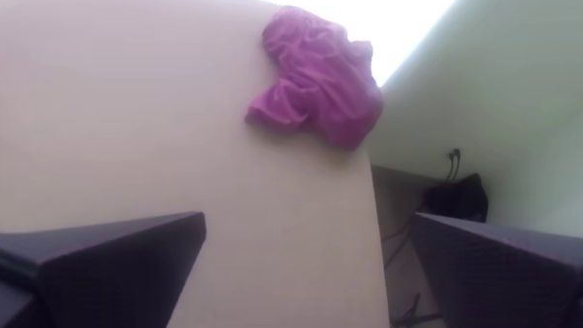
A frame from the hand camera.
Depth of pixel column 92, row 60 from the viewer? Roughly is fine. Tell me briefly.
Pixel column 92, row 60 appears at a camera distance of 15 in.
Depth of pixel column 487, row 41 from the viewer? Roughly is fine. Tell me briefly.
Pixel column 487, row 41 appears at a camera distance of 34 in.
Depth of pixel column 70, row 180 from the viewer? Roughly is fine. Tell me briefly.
Pixel column 70, row 180 appears at a camera distance of 12 in.
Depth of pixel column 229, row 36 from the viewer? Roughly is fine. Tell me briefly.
Pixel column 229, row 36 appears at a camera distance of 20 in.
